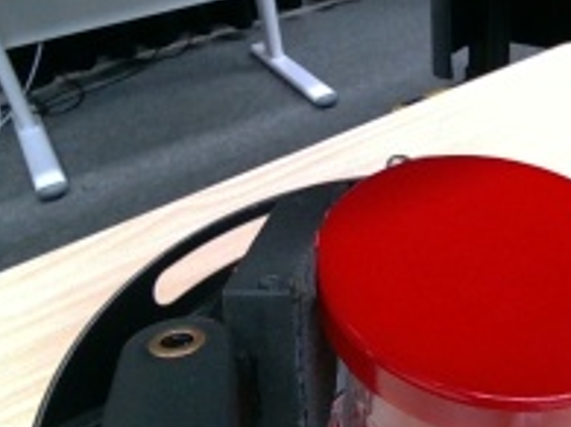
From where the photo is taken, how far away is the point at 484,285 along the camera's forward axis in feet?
0.25

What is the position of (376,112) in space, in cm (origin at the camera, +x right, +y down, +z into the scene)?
(26.0, -28.6, 178.7)

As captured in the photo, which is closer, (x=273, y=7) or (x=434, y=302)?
(x=434, y=302)

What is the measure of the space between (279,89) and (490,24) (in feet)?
2.61

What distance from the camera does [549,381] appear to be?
6.4 centimetres

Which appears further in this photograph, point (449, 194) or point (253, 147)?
point (253, 147)

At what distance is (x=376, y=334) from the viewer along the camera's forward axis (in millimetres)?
71

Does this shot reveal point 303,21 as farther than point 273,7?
Yes

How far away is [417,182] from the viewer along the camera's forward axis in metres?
0.09

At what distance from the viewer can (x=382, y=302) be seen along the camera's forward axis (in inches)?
2.96

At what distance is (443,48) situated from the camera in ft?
4.67

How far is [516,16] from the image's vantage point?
4.500 feet

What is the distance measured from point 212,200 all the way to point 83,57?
1984 mm

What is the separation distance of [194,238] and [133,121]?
5.555 ft

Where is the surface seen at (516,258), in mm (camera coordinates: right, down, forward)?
(30, 6, 78)

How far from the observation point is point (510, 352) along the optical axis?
0.221ft

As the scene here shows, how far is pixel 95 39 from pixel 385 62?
3.118 feet
